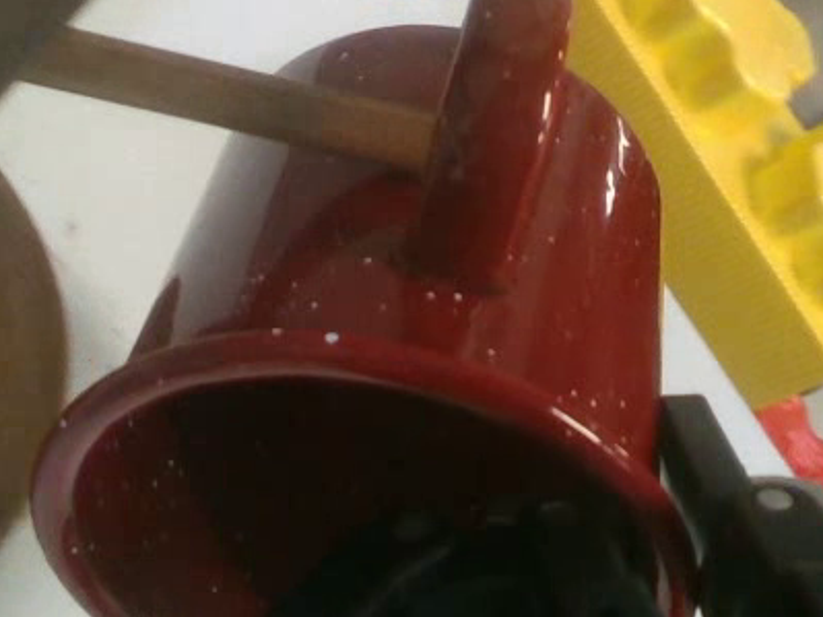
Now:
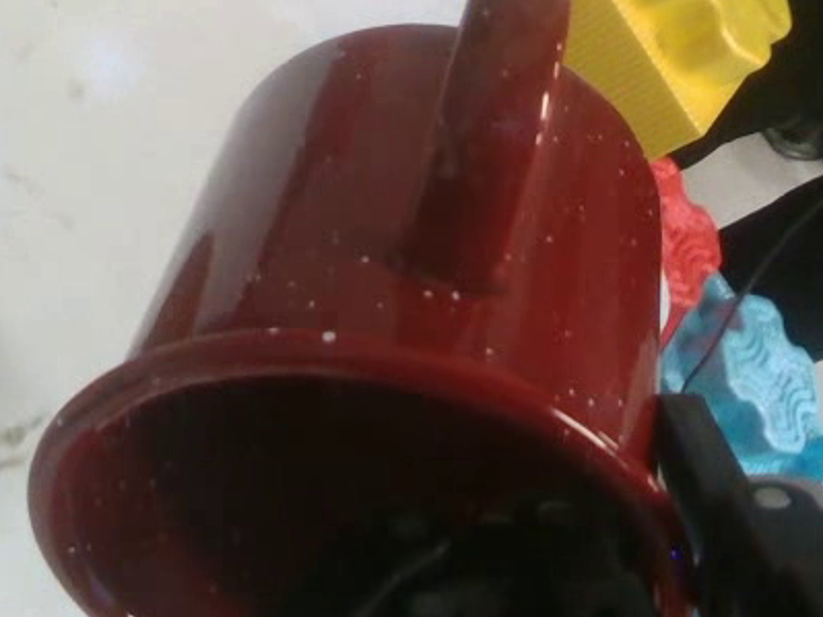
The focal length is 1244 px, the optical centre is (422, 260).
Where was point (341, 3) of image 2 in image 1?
hidden
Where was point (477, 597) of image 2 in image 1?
moved
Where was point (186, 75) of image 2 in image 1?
hidden
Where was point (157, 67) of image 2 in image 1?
hidden
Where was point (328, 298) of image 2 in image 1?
moved
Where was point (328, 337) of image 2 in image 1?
moved
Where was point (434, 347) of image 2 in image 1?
moved
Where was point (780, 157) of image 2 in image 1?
out of view
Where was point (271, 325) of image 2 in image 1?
moved
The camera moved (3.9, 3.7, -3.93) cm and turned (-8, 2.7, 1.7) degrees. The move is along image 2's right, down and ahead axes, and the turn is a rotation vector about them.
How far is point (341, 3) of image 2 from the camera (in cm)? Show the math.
In image 1: hidden, so can't triangulate
Depth by eye ≈ 48.9 cm
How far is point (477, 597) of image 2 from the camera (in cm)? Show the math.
In image 1: it moved, so can't triangulate
Depth by eye ≈ 13.5 cm
